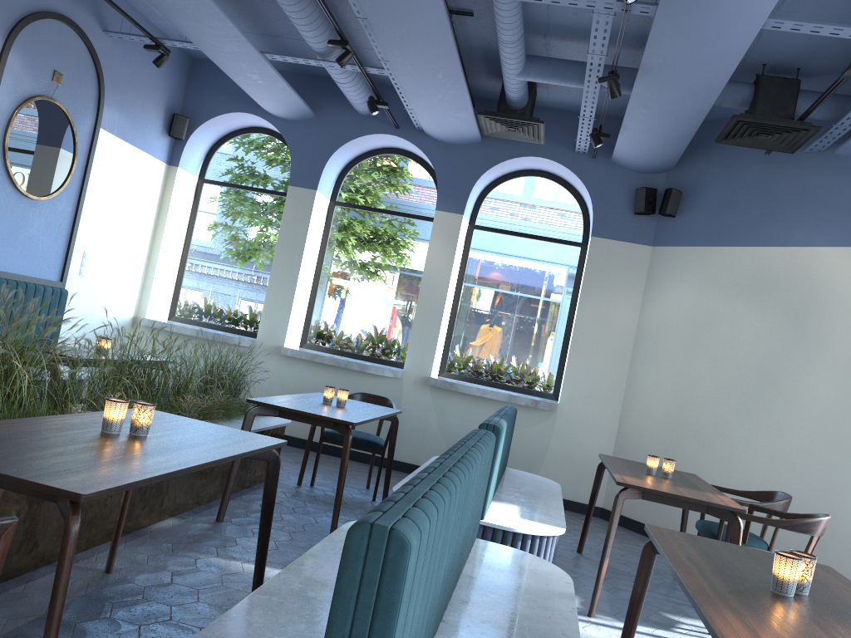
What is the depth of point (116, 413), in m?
2.591
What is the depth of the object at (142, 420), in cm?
269.0
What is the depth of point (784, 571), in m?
2.199
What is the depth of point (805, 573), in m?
2.259
